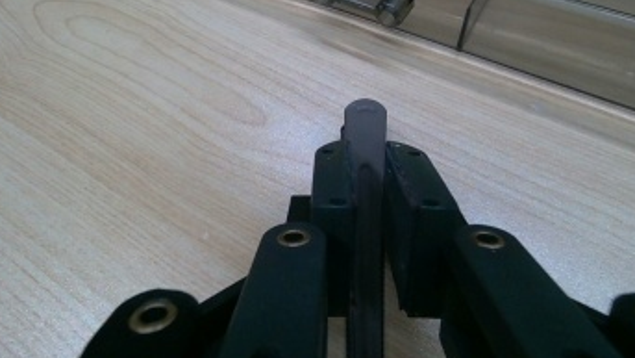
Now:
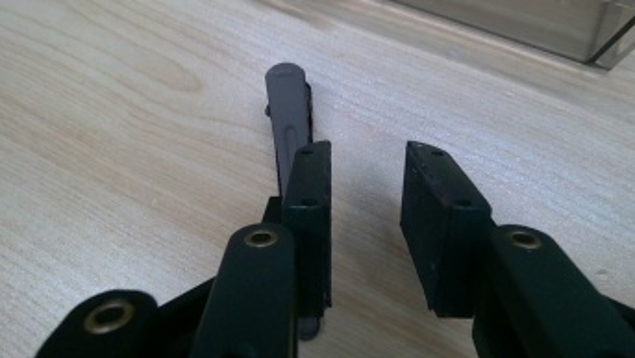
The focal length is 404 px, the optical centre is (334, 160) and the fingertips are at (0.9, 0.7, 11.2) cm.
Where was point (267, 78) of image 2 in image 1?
[346, 113]
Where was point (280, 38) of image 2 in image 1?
[351, 80]
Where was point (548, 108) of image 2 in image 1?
out of view
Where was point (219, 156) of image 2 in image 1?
[280, 193]
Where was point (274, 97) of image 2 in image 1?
[352, 132]
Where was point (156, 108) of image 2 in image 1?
[218, 139]
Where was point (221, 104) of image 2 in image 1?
[285, 140]
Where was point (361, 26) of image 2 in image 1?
[436, 75]
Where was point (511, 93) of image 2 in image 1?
[600, 150]
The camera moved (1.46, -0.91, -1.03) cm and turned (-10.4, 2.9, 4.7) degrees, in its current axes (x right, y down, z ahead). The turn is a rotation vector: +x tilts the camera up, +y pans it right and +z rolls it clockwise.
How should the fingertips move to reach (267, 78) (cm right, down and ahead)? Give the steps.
Same point in image 1: (346, 113)
Lens distortion: small
Corrected for the turn = (346, 113) rotated by (10.4, -2.9, -4.7) degrees = (318, 36)
Parallax in x = 318 - 267 = 51 px
Pixels from centre = 318 - 334 = -16 px
Depth = (focal length * move right - pixels from centre * move ahead) / parallax = (404 * 1.46 - (-16) * (-1.03)) / 51 = (589.84 - 16.48) / 51 = 573.36 / 51 = 11.2 cm
Right of the camera = (x - centre x) * depth / focal length = (267 - 334) * 11.2 / 404 = -1.9 cm
Down from the camera = (y - centre y) * depth / focal length = (78 - 160) * 11.2 / 404 = -2.3 cm
From the fingertips = (right, down, depth) - fingertips = (-1.9, -2.3, 11.2) - (0.9, 0.7, 11.2) = (-2.8, -3.0, 0.0) cm
Between the fingers? no
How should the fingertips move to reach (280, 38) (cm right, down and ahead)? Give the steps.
Same point in image 1: (351, 80)
Lens distortion: small
Corrected for the turn = (351, 80) rotated by (10.4, -2.9, -4.7) degrees = (321, 0)
Parallax in x = 321 - 280 = 41 px
Pixels from centre = 321 - 334 = -13 px
Depth = (focal length * move right - pixels from centre * move ahead) / parallax = (404 * 1.46 - (-13) * (-1.03)) / 41 = (589.84 - 13.39) / 41 = 576.45 / 41 = 14.1 cm
Right of the camera = (x - centre x) * depth / focal length = (280 - 334) * 14.1 / 404 = -1.9 cm
Down from the camera = (y - centre y) * depth / focal length = (38 - 160) * 14.1 / 404 = -4.3 cm
From the fingertips = (right, down, depth) - fingertips = (-1.9, -4.3, 14.1) - (0.9, 0.7, 11.2) = (-2.8, -5.0, 2.9) cm
Between the fingers? no
